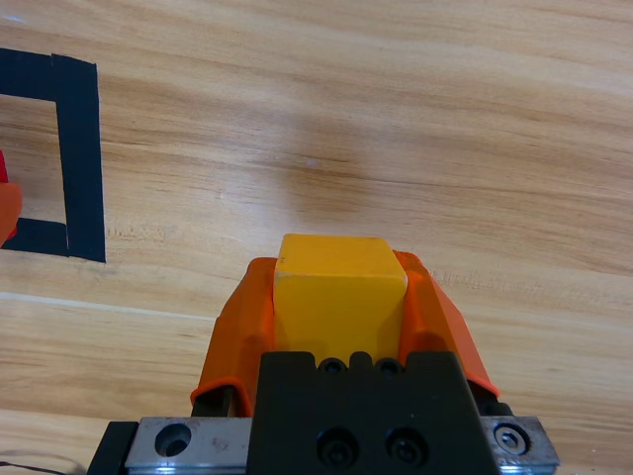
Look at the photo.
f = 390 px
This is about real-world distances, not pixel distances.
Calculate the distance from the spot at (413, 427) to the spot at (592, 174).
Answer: 0.197 m.
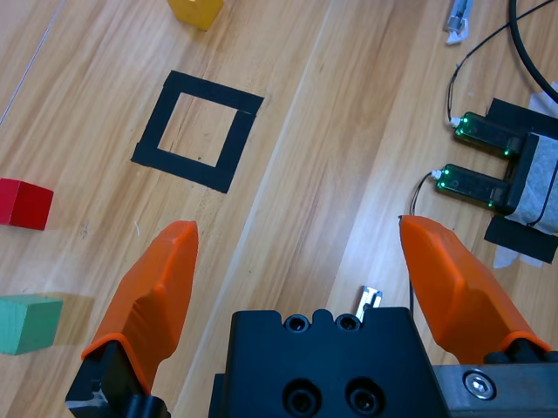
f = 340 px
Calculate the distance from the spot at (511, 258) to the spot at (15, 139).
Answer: 0.485 m.
